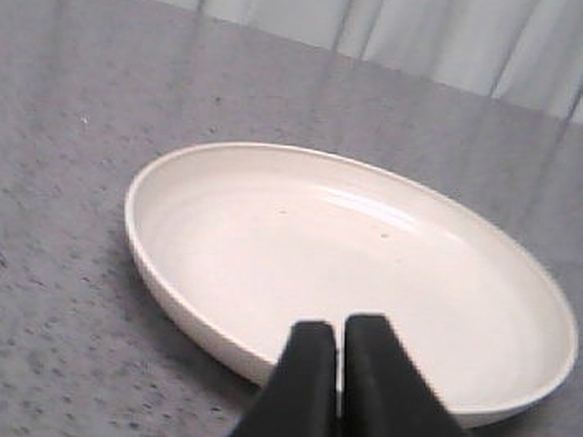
Relative to the camera, the spot at pixel column 42, row 292 sits at a depth of 12.2 inches.
Judging by eye, the spot at pixel column 436, row 53 is 30.0 inches from the camera.
From the lens, the spot at pixel column 267, row 340 is about 12.2 inches away.
Relative to the camera, the spot at pixel column 42, row 234 sits at a depth of 13.5 inches.
The z-distance from the camera to the spot at pixel column 153, row 192 is 13.9 inches.
Judging by eye, the spot at pixel column 163, row 331 is 12.1 inches from the camera.
